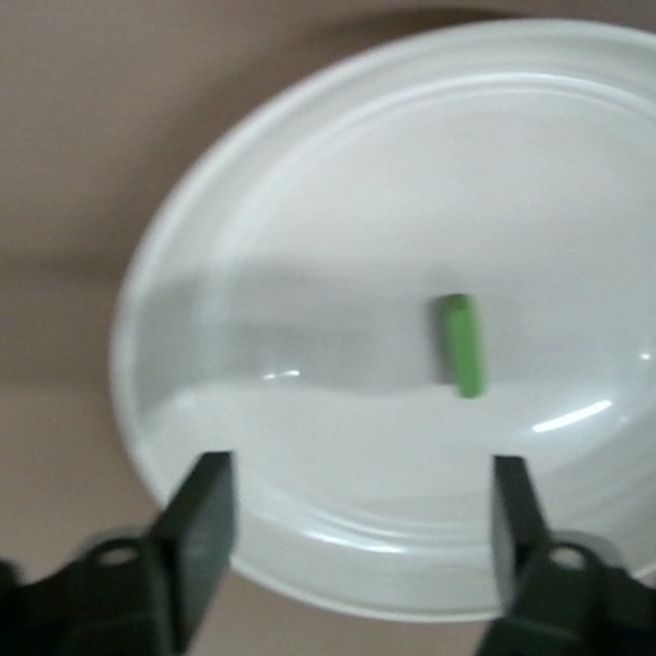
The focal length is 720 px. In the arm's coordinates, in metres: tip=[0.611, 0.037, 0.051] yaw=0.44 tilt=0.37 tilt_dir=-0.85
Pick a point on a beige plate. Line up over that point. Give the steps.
Beige plate: pixel (651, 249)
Spot straight below the gripper: (356, 363)
Error right in the picture ≈ 0.082 m
Error up in the picture ≈ 0.032 m
Picture right, in the arm's axes = (cos(yaw), sin(yaw)) = (cos(0.44), sin(0.44)) = (0.905, 0.426)
Picture up, in the arm's axes = (-sin(yaw), cos(yaw)) = (-0.426, 0.905)
Move = error right × picture right + error up × picture up = 0.082 × (0.905, 0.426) + 0.032 × (-0.426, 0.905) = (0.061, 0.064) m
New position = tip + move = (0.611, 0.037) + (0.061, 0.064) = (0.672, 0.101) m
Length of the move = √(0.061² + 0.064²) = 0.088 m
Lined up before the move (within 0.02 m)? 0.088 ≥ 0.02, so no
